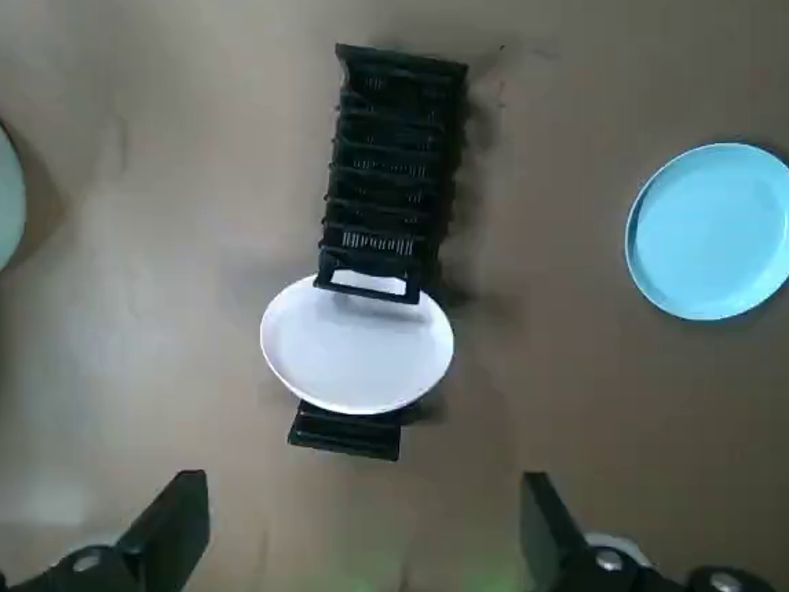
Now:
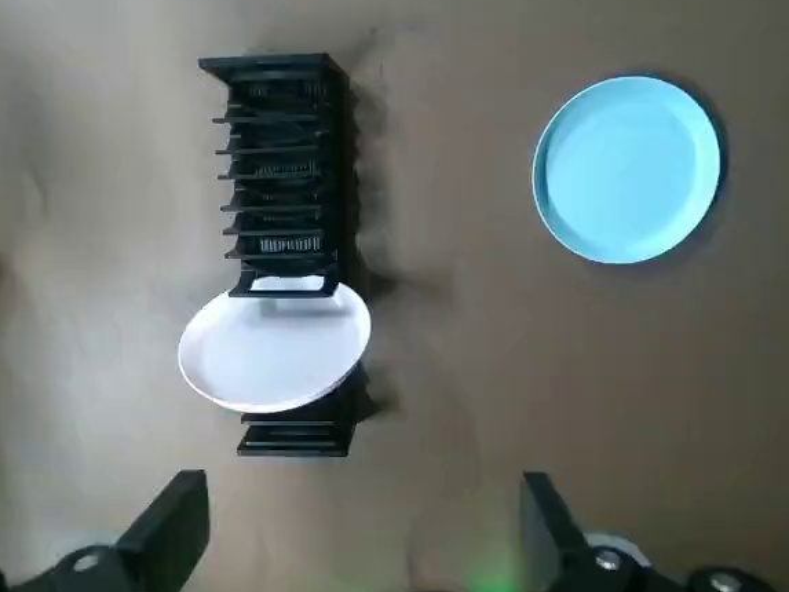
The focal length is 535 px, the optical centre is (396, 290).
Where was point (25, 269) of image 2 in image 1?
[88, 216]
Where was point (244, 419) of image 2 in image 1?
[303, 408]
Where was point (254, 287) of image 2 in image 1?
[334, 279]
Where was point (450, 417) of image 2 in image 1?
[493, 435]
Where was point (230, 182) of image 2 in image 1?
[330, 170]
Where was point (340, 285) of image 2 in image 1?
[422, 294]
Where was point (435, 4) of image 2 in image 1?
[569, 34]
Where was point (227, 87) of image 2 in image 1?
[348, 74]
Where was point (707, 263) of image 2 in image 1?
[766, 331]
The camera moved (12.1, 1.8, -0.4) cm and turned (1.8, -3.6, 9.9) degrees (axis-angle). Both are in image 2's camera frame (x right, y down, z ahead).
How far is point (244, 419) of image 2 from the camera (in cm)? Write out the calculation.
In image 1: (303, 408)
Lens distortion: small
With the camera's turn undone = (303, 408) rotated by (-1.8, 3.6, -9.9) degrees = (360, 436)
Shift in x = 360 − 244 = 116 px
Pixels from centre = 360 − 396 = -36 px
Depth = (focal length × move right − pixels from centre × move ahead) ÷ shift = (535 × 12.1 − (-36) × (-0.4)) ÷ 116 = (6473.5 − 14.4) ÷ 116 = 6459.1 ÷ 116 = 55.7 cm
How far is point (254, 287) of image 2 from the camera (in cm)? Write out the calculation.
In image 1: (334, 279)
Lens distortion: small
With the camera's turn undone = (334, 279) rotated by (-1.8, 3.6, -9.9) degrees = (368, 304)
Shift in x = 368 − 254 = 114 px
Pixels from centre = 368 − 396 = -28 px
Depth = (focal length × move right − pixels from centre × move ahead) ÷ shift = (535 × 12.1 − (-28) × (-0.4)) ÷ 114 = (6473.5 − 11.2) ÷ 114 = 6462.3 ÷ 114 = 56.7 cm
